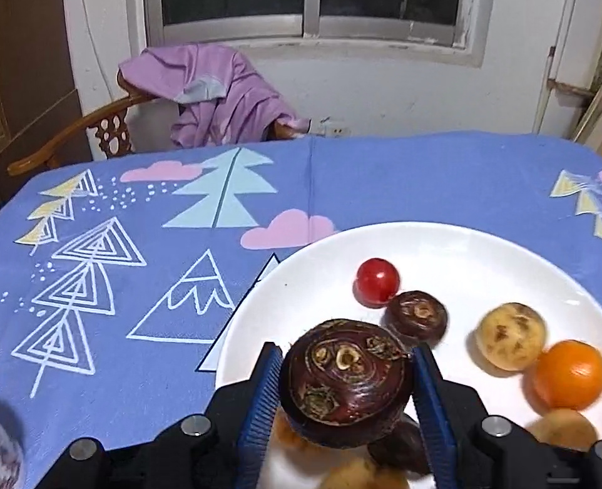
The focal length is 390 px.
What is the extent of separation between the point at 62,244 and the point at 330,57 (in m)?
1.044

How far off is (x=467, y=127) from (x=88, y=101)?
1348 millimetres

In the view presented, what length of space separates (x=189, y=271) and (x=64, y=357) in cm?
12.1

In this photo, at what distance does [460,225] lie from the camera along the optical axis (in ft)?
1.093

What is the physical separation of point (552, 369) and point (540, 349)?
17mm

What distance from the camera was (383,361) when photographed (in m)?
0.103

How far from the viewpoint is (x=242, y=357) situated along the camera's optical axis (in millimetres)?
201

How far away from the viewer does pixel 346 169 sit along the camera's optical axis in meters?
0.398

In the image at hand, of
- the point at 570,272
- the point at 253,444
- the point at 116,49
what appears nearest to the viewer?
the point at 253,444

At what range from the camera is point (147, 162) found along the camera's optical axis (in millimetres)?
430

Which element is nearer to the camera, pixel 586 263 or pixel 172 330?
pixel 172 330

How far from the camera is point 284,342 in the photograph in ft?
0.748

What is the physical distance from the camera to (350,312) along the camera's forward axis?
253 mm

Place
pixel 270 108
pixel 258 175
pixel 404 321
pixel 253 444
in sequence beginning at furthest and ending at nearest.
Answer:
pixel 270 108 → pixel 258 175 → pixel 404 321 → pixel 253 444

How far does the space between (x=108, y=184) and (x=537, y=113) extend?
1462 mm

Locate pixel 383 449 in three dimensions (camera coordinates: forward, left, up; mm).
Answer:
(145, -33, -87)

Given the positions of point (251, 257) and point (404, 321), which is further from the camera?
point (251, 257)

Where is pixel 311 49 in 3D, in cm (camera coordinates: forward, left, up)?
(112.1, -2.1, 62.1)

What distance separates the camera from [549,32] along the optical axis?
3.311 feet

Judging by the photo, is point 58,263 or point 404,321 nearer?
point 404,321

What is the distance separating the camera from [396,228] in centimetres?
27.9

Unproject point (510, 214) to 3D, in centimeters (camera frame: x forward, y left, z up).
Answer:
(34.8, -21.0, 3.2)

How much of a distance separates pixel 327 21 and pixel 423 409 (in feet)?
4.299
